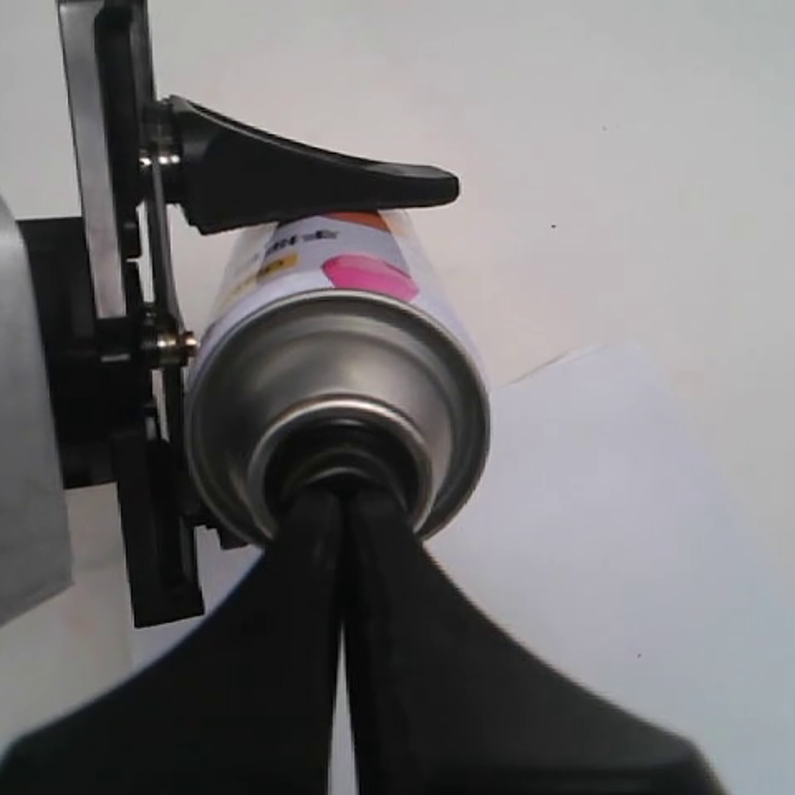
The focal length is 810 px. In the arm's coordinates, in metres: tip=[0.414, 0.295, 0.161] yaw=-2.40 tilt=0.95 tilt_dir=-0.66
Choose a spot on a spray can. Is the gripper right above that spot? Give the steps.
Spray can: pixel (335, 365)
Where the gripper would land: (447, 759)
Gap right in the picture: about -0.002 m
Gap up in the picture: about 0.042 m
Picture right, in the arm's axes = (cos(yaw), sin(yaw)) = (cos(-2.40), sin(-2.40)) = (-0.737, -0.675)
Picture up, in the arm's axes = (-sin(yaw), cos(yaw)) = (0.675, -0.737)
Move = gap right * picture right + gap up * picture up = -0.002 * (-0.737, -0.675) + 0.042 * (0.675, -0.737) = (0.030, -0.030) m
New position = tip + move = (0.414, 0.295) + (0.030, -0.030) = (0.444, 0.265) m
Distance to move = sqrt(0.030^2 + (-0.030)^2) = 0.042 m
Lined up (within 0.02 m)? 0.042 >= 0.02, so no
